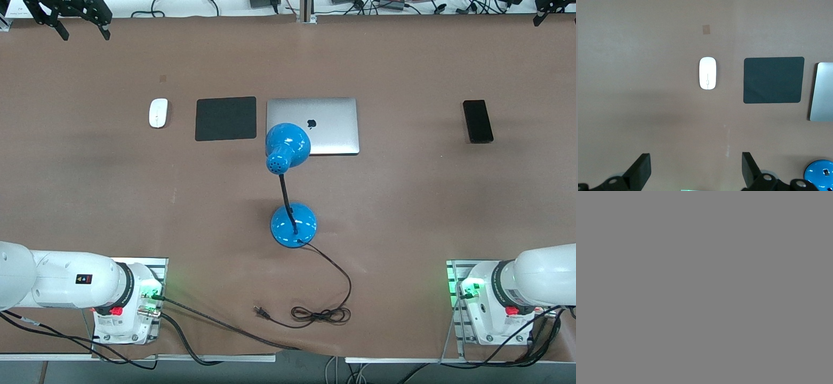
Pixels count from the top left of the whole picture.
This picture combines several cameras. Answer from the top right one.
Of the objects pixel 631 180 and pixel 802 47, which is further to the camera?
pixel 802 47

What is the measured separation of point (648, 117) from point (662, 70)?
19.0cm

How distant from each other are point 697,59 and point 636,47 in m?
0.218

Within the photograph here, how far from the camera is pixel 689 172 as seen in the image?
628 mm

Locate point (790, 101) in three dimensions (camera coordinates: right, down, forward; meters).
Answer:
(0.304, 0.015, 0.554)

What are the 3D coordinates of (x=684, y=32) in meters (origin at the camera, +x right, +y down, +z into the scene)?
(-0.077, -0.220, 0.523)

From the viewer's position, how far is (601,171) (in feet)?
2.106

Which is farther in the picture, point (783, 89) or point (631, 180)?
point (783, 89)

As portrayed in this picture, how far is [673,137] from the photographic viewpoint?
60.0cm

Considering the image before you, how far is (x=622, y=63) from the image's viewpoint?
1.807 feet

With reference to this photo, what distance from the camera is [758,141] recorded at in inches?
23.24

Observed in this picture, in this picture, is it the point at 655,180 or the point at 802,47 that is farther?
the point at 655,180

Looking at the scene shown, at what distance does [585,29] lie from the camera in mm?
530

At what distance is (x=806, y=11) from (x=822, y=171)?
584mm

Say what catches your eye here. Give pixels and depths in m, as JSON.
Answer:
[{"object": "mouse", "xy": [707, 73], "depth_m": 0.535}]

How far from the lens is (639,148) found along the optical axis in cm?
61.5

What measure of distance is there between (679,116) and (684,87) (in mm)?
114

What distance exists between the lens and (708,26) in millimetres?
516
